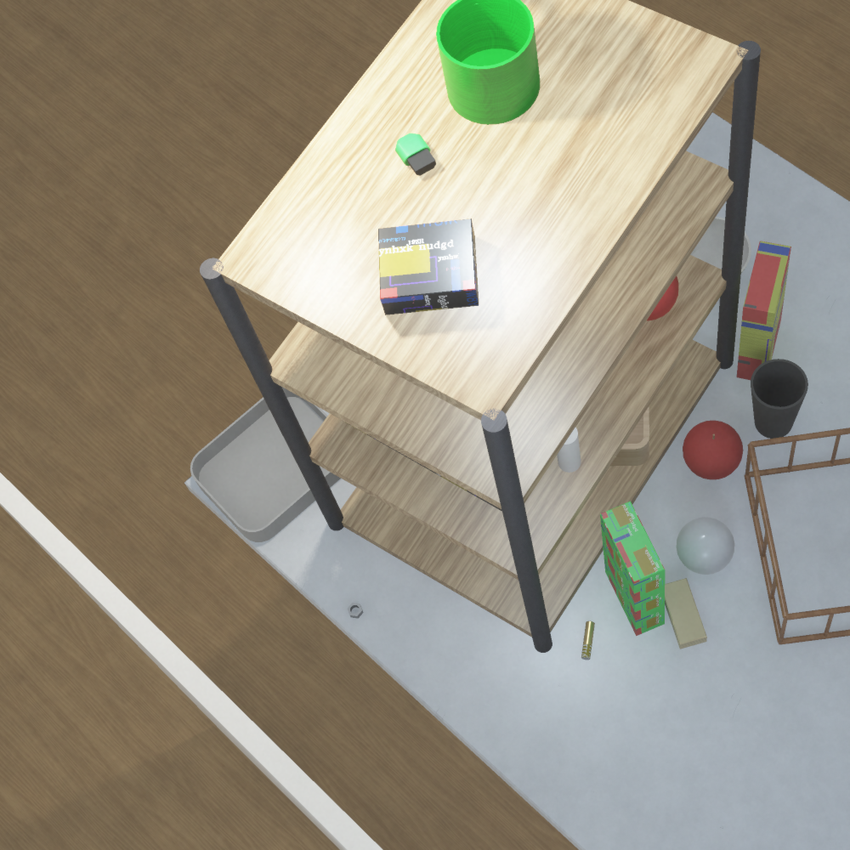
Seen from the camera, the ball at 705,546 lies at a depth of 1.79 metres.
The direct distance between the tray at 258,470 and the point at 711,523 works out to 0.57 metres.
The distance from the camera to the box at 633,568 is 1.66 metres.
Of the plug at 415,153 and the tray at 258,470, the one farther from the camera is the tray.
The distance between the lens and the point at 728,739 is 1.75 metres.
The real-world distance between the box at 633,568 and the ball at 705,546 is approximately 0.16 metres.
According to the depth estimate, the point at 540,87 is 1.43 metres from the camera.
